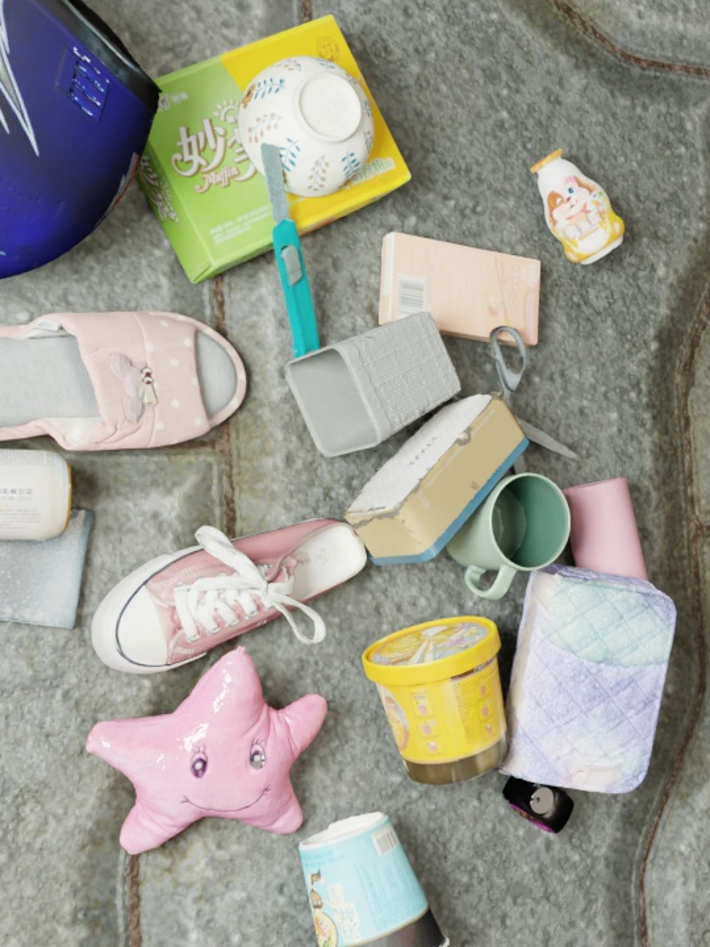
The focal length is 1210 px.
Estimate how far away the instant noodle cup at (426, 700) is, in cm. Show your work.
Edges: (435, 619), (435, 784)
Physical span ~ 14.3 cm
Span in the image = 784 - 619 = 165 px
Distance from the camera = focal length * physical span / span in the image = 1210 * 14.3 / 165 = 104.9 cm
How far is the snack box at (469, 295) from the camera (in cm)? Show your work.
Edges: (380, 276), (539, 303)
Physical span ~ 15.1 cm
Span in the image = sqrt((539 - 380)**2 + (303 - 276)**2) = 161 px
Distance from the camera = focal length * physical span / span in the image = 1210 * 15.1 / 161 = 113.5 cm
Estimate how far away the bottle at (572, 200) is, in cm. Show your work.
Edges: (542, 157), (603, 257)
Physical span ~ 11.3 cm
Span in the image = sqrt((603 - 542)**2 + (257 - 157)**2) = 117 px
Distance from the camera = focal length * physical span / span in the image = 1210 * 11.3 / 117 = 116.9 cm
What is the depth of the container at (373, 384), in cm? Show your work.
Edges: (301, 415), (447, 352)
Physical span ~ 13.8 cm
Span in the image = sqrt((447 - 301)**2 + (415 - 352)**2) = 159 px
Distance from the camera = focal length * physical span / span in the image = 1210 * 13.8 / 159 = 105.0 cm
